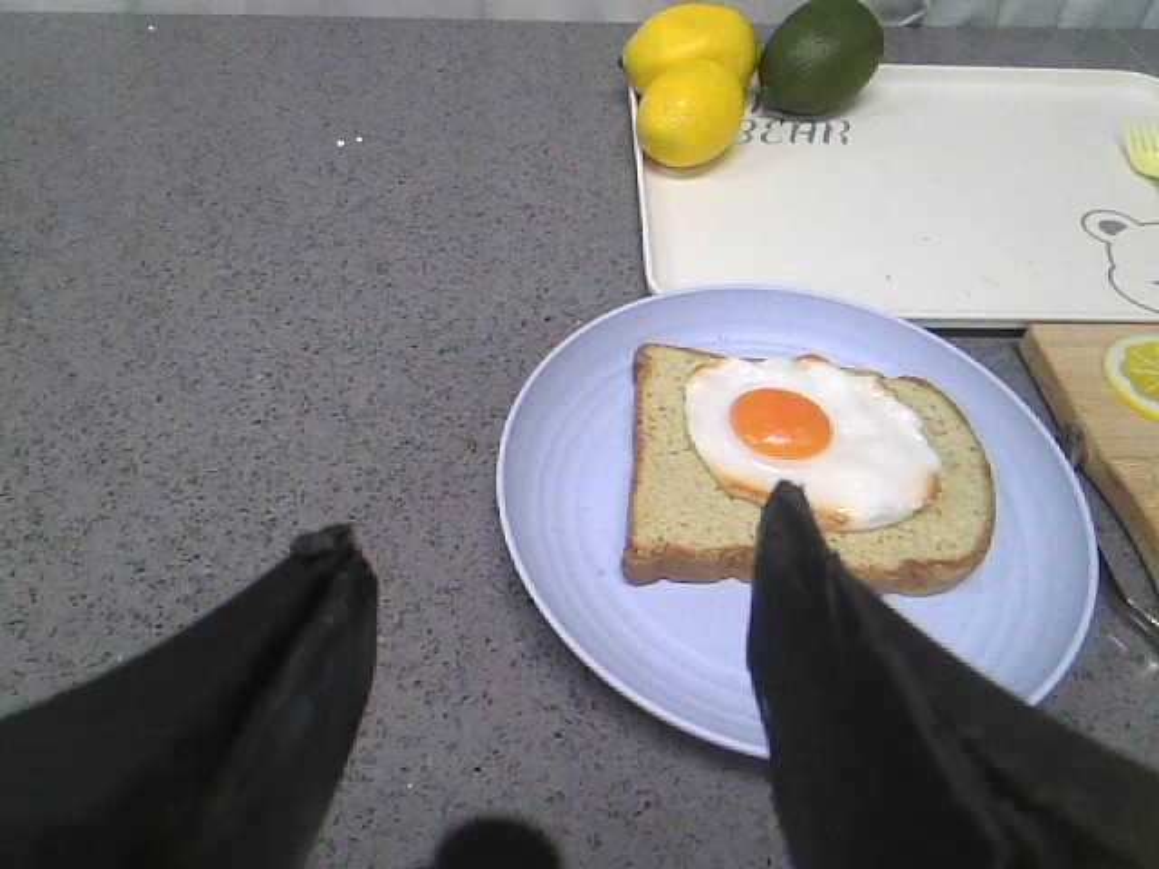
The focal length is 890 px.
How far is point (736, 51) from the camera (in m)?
0.546
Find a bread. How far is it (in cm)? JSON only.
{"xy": [690, 533], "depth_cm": 33.4}
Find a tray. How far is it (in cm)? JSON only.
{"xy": [971, 194], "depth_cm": 53.0}
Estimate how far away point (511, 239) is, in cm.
49.6
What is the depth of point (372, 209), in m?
0.512
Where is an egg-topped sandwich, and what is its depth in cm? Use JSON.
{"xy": [882, 453], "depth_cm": 34.9}
